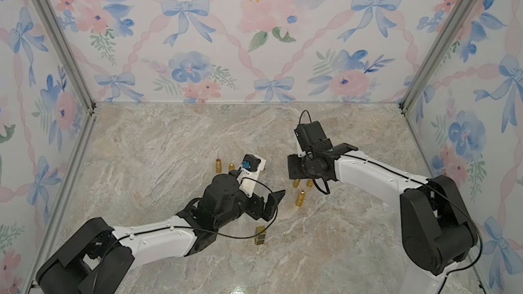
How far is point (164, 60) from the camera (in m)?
1.122
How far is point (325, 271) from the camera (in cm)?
85.9
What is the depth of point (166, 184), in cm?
102.0
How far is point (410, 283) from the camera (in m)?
0.596
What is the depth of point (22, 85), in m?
0.879
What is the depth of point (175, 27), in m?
1.029
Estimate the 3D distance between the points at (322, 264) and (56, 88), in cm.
95.6
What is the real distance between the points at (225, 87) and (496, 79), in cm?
78.6
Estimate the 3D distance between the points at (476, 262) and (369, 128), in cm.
73.2
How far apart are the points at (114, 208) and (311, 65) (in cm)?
78.9
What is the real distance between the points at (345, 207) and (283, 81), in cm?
48.3
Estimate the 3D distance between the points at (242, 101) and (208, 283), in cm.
67.1
